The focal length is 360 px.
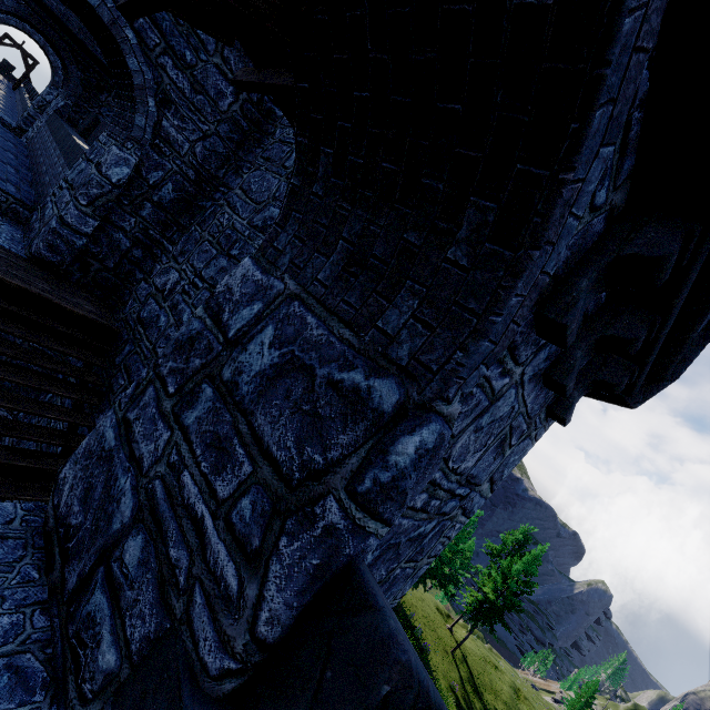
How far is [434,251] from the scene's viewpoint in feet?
6.25

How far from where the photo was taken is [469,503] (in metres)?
3.81

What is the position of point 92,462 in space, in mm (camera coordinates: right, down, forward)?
(-2133, 871, 2887)

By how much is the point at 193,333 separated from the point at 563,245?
2676 millimetres

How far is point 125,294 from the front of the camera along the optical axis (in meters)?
7.73

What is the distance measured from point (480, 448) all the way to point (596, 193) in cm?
198

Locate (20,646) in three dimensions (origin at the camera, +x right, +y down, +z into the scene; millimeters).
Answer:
(-2054, 1788, 2180)

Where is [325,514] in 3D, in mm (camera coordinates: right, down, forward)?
(-146, 791, 1764)

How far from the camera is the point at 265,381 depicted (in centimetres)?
233

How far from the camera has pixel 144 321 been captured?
6844mm

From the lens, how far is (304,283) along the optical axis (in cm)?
254

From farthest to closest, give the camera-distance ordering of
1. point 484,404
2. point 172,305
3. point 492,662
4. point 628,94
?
point 492,662 → point 172,305 → point 484,404 → point 628,94

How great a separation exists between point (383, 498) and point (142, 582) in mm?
1612

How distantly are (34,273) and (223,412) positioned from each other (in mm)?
6576

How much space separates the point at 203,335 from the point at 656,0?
2.96 m

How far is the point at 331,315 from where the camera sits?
2.29m

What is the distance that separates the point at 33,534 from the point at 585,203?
427cm

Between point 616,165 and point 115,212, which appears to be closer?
point 616,165

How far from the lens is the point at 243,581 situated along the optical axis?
1.82 m

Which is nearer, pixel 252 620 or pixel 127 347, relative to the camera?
pixel 252 620

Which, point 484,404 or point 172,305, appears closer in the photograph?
point 484,404

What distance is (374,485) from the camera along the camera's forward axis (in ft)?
5.65

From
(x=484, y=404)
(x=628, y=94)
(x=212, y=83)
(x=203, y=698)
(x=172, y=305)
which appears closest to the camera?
(x=628, y=94)
